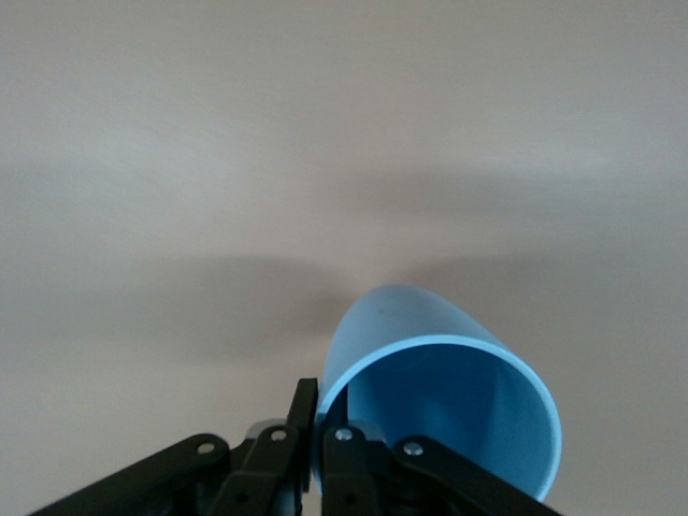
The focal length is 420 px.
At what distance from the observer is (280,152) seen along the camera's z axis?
26.9cm

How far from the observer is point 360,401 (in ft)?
0.66

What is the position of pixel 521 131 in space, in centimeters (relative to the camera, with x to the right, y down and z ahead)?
(11.6, -8.7, 27.6)

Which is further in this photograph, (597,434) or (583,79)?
(597,434)

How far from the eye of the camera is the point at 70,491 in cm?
30.5

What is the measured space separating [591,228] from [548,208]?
0.04 metres

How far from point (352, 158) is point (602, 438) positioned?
28.8 centimetres

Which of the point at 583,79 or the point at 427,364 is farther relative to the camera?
the point at 583,79

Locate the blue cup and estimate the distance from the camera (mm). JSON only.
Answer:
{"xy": [452, 415], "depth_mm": 187}

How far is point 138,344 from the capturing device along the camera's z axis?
0.942ft

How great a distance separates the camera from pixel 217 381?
11.64 inches

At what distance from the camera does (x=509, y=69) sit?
26.8 cm

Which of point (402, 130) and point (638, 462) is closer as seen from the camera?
point (402, 130)

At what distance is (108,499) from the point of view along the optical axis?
93 mm

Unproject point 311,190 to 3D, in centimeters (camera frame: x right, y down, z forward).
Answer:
(-2.4, -4.7, 27.5)

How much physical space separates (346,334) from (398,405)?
0.209ft

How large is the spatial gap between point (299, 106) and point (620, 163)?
22.1 centimetres

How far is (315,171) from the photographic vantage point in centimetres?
27.3
